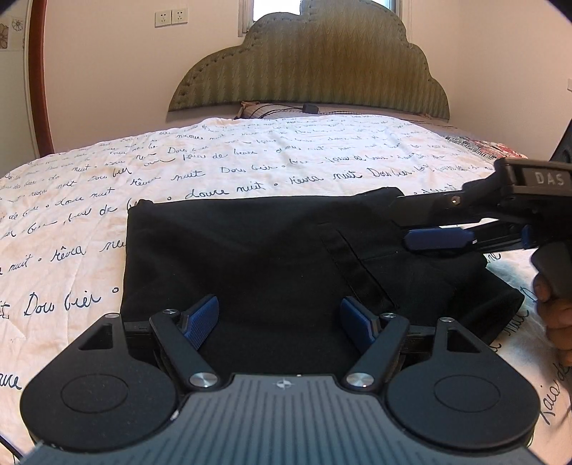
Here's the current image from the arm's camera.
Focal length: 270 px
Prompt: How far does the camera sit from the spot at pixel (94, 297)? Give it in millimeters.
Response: 160 millimeters

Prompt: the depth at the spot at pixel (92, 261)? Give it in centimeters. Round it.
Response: 19 centimeters

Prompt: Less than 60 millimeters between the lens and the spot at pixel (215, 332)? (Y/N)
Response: N

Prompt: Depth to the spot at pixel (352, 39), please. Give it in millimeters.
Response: 1263 millimeters

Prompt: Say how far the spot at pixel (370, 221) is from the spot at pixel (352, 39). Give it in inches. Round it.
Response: 65 inches

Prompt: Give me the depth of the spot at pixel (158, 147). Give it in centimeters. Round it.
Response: 45 centimeters

